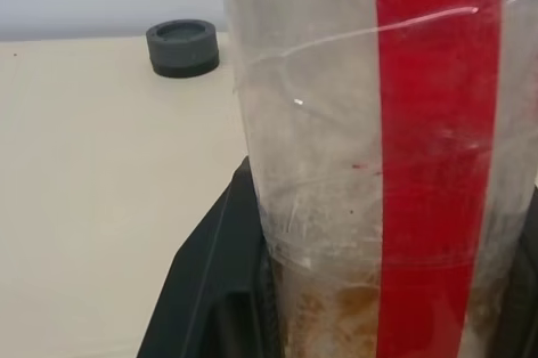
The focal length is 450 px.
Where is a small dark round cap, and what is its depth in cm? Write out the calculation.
Position in the image: (181, 47)
Edges: (149, 53), (217, 44)
Span in the image = √((217 - 149)² + (53 - 44)²) = 69 px
Actual span ≈ 6.6 cm
Depth = focal length · actual span / span in the image = 450 · 6.6 / 69 = 43.0 cm
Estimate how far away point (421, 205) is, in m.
0.06
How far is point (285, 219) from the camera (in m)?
0.06
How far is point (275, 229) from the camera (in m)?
0.07
